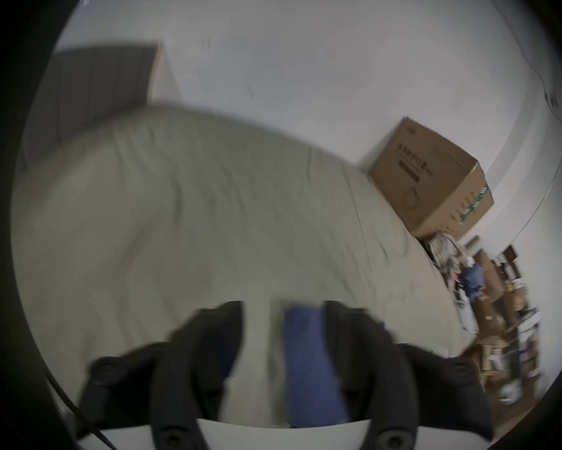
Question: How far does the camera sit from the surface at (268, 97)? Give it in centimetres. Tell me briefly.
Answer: About 83.5 cm.

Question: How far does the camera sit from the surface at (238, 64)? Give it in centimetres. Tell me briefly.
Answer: About 68.7 cm.

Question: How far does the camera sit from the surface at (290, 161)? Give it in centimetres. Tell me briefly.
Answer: About 61.2 cm.

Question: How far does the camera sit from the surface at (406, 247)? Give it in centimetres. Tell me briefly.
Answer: About 59.6 cm.

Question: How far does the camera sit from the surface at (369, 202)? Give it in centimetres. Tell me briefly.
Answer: About 69.5 cm.

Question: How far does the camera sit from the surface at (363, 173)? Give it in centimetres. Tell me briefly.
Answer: About 98.0 cm.

